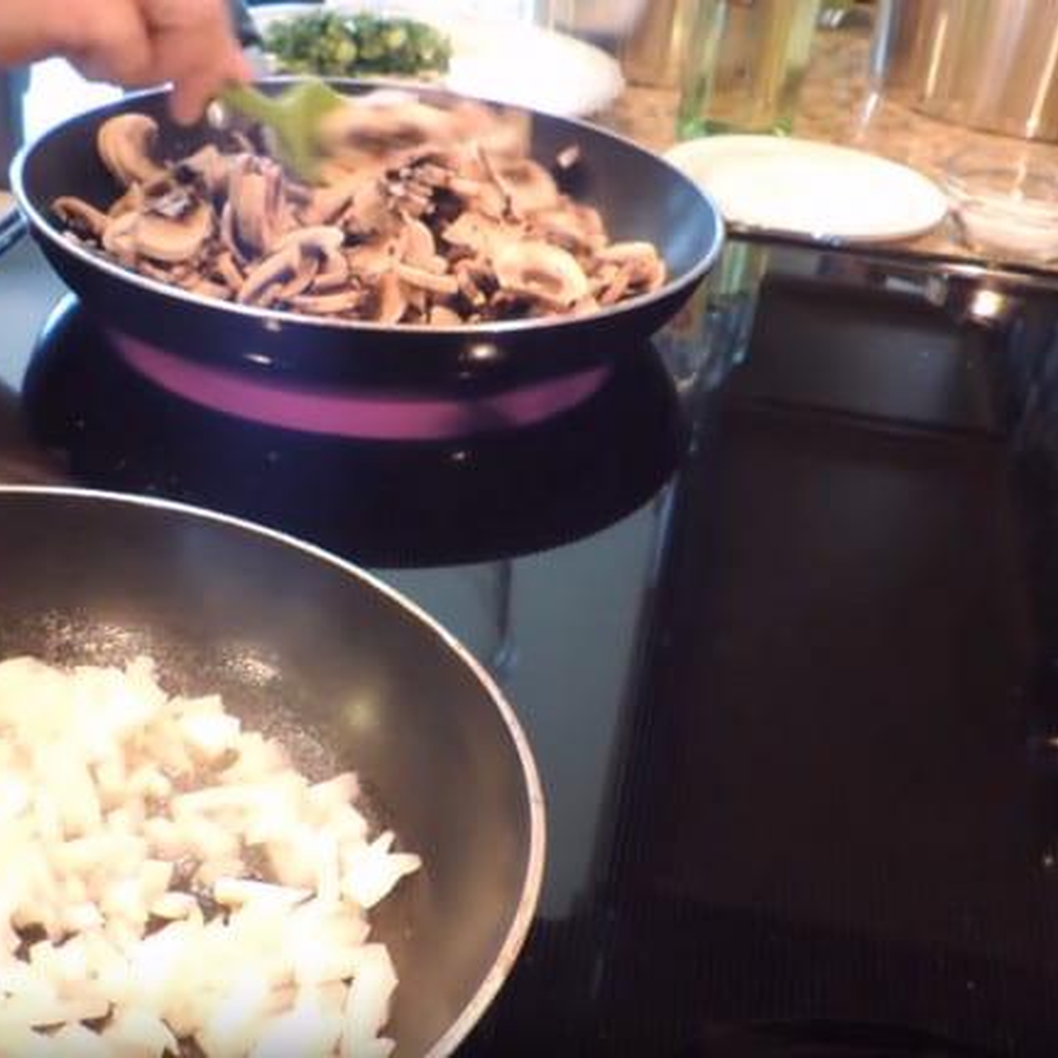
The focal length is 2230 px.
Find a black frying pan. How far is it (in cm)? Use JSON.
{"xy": [371, 344], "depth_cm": 82.4}
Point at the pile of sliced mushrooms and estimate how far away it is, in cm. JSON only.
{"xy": [366, 221], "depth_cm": 91.8}
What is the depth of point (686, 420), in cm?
92.6
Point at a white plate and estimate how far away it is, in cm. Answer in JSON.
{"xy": [811, 187], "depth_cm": 114.2}
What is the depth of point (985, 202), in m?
1.116
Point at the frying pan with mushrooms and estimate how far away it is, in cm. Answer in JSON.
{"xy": [373, 241], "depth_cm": 91.8}
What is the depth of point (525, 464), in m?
0.887
